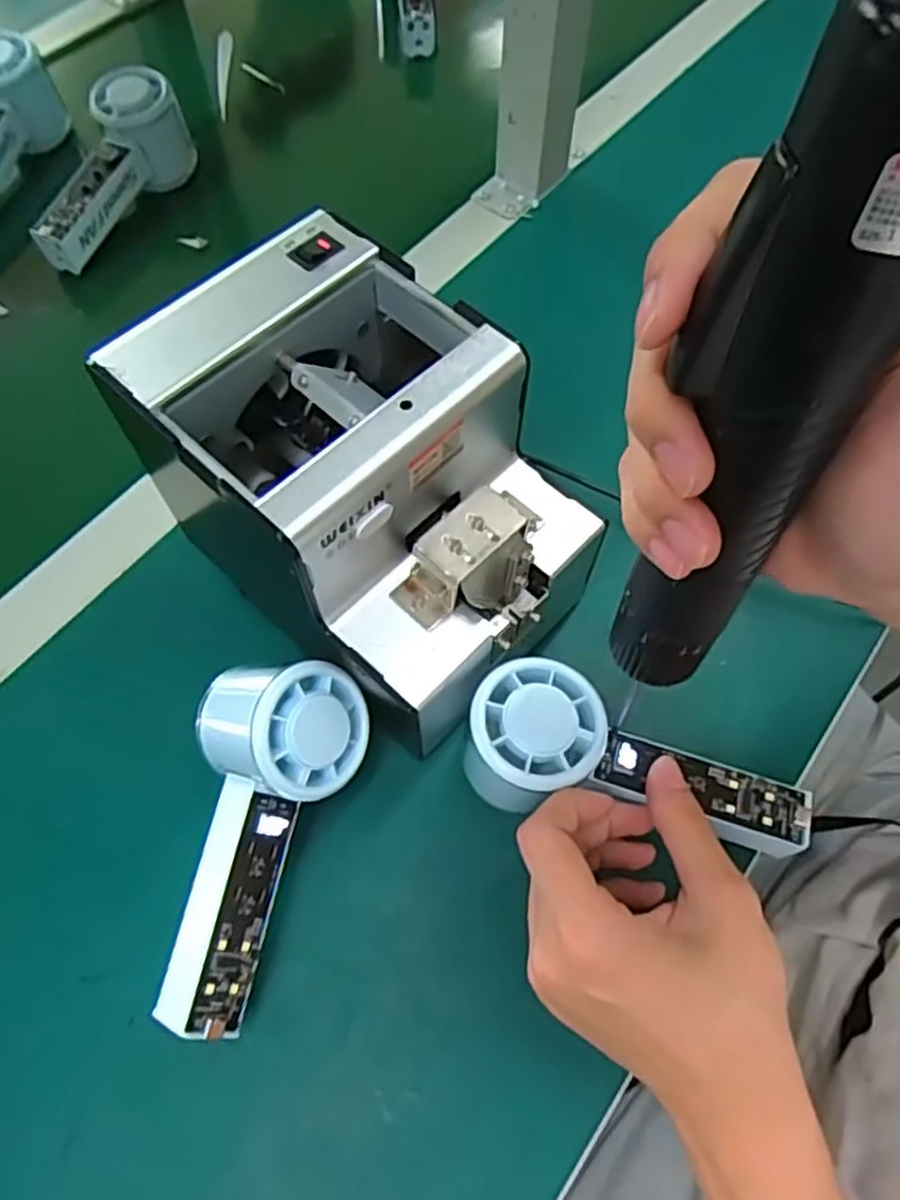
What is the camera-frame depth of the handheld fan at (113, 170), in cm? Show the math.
Edge pixels: (30, 234), (180, 105)
Physical span parallel to the image plane ≈ 14.3 cm
Span in pixels = sqrt((180 - 30)^2 + (234 - 105)^2) = 198 px
Focal length ≈ 750 px
Distance = focal length * physical span / span in pixels = 750 * 14.3 / 198 = 54.2 cm
